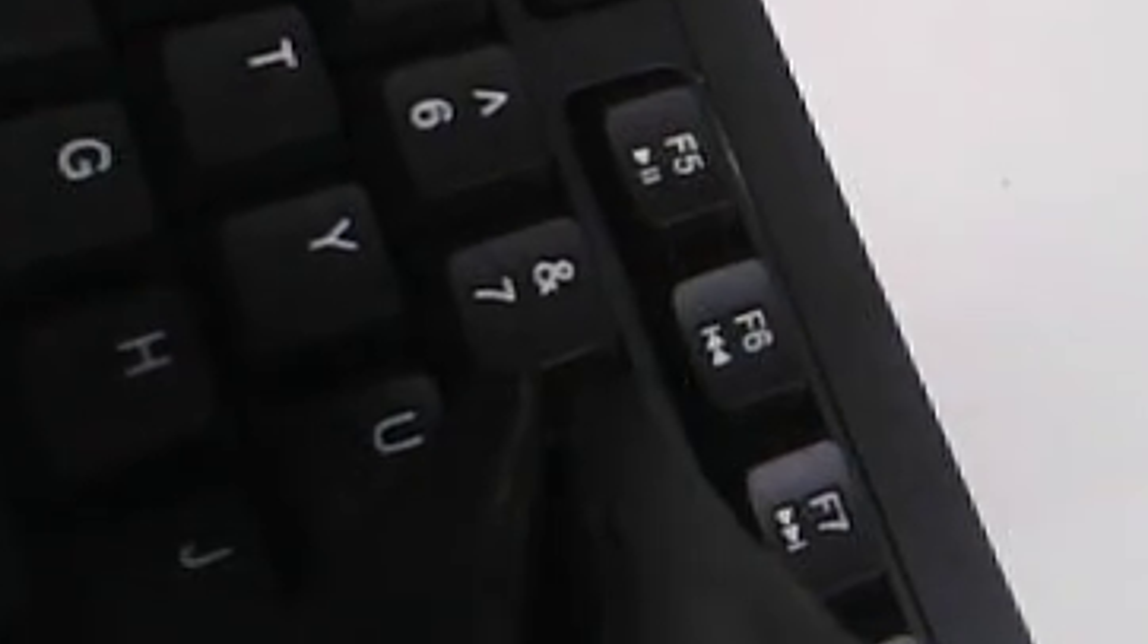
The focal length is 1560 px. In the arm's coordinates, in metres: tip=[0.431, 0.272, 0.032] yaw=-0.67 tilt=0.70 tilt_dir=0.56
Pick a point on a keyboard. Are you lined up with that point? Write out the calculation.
Keyboard: pixel (141, 20)
Going straight down, the gripper lands at: (470, 573)
Gap right in the image ≈ -0.033 m
Gap up in the image ≈ 0.050 m
Image right, in the arm's axes = (cos(yaw), sin(yaw)) = (cos(-0.67), sin(-0.67)) = (0.784, -0.621)
Image up, in the arm's axes = (-sin(yaw), cos(yaw)) = (0.621, 0.784)
Move = gap right * image right + gap up * image up = -0.033 * (0.784, -0.621) + 0.050 * (0.621, 0.784) = (0.005, 0.060) m
Goal = tip + move = (0.431, 0.272) + (0.005, 0.060) = (0.436, 0.332) m
Length of the move = sqrt(0.005^2 + 0.060^2) = 0.060 m
Lined up (within 0.02 m)? 0.060 >= 0.02, so no
